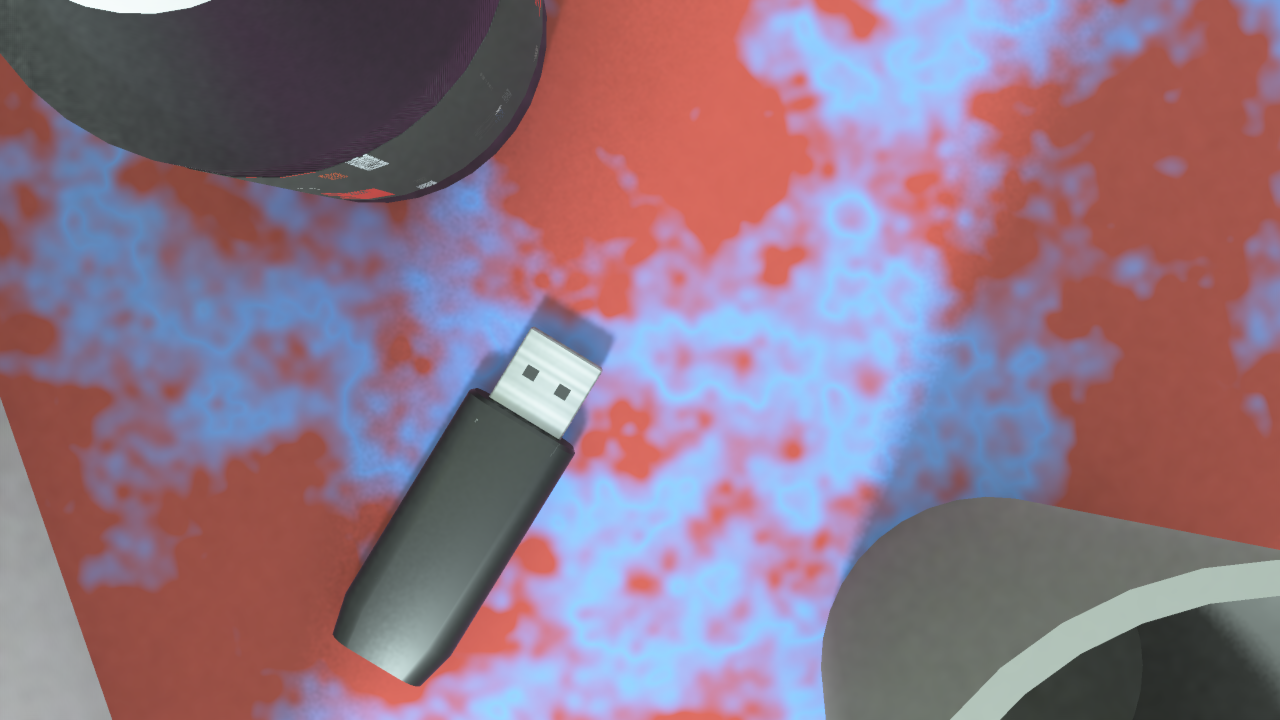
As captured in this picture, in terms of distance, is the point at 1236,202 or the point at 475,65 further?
the point at 1236,202

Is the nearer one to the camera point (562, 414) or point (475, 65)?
point (475, 65)

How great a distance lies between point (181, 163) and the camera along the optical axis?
154 mm

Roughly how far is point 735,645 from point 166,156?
129 millimetres

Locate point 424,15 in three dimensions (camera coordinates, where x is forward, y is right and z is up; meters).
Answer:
(0.148, -0.019, 0.030)

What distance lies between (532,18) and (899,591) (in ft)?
0.273

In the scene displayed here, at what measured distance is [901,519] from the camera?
0.251 m

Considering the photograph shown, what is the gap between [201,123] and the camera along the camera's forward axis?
14.7cm

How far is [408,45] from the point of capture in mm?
149

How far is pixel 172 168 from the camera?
0.247 metres

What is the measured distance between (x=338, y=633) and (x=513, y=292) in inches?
2.18

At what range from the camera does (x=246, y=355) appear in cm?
24.8

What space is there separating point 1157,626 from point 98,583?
0.505 ft

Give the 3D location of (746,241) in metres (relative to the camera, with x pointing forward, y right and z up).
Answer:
(0.248, 0.016, 0.017)

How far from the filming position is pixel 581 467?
0.250 m

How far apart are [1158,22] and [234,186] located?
0.137 m

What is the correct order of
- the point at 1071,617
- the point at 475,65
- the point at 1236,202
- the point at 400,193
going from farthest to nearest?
the point at 1236,202
the point at 400,193
the point at 475,65
the point at 1071,617

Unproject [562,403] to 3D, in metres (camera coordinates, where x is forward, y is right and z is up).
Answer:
(0.242, -0.011, -0.006)

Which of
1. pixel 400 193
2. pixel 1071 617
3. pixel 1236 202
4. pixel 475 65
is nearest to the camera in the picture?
pixel 1071 617

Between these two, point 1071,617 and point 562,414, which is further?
point 562,414

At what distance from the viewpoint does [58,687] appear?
236mm

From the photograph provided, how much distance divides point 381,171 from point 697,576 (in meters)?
0.090

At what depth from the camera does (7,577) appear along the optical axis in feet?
0.757
